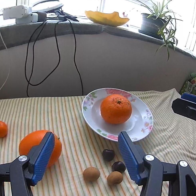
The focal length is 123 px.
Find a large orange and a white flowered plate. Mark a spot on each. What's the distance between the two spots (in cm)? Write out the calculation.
Large orange: pixel (116, 111), depth ≈ 25.1 cm
White flowered plate: pixel (143, 124), depth ≈ 27.4 cm
Offset across the image ≈ 8.5 cm
Depth offset = 27.4 − 25.1 = 2.3 cm
Distance = √(offset across the image² + depth offset²) = √(8.5² + 2.3²) = 8.8 cm
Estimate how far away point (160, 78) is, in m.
0.615
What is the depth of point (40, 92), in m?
0.485
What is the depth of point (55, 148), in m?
0.180
